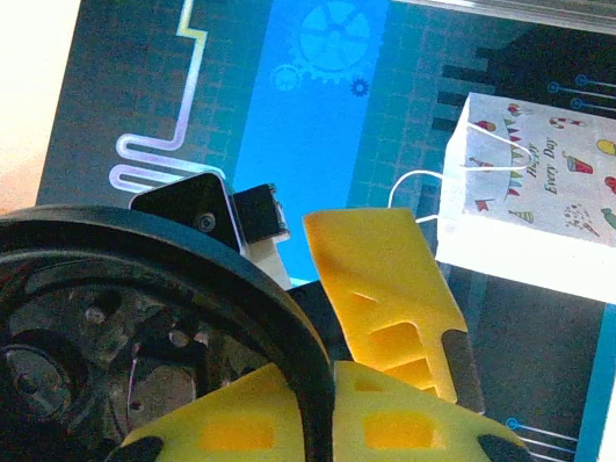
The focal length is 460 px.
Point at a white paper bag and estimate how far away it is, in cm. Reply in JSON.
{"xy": [584, 222], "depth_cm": 50.0}
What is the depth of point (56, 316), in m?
0.091
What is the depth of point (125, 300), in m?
0.090
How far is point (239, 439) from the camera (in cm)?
7.1
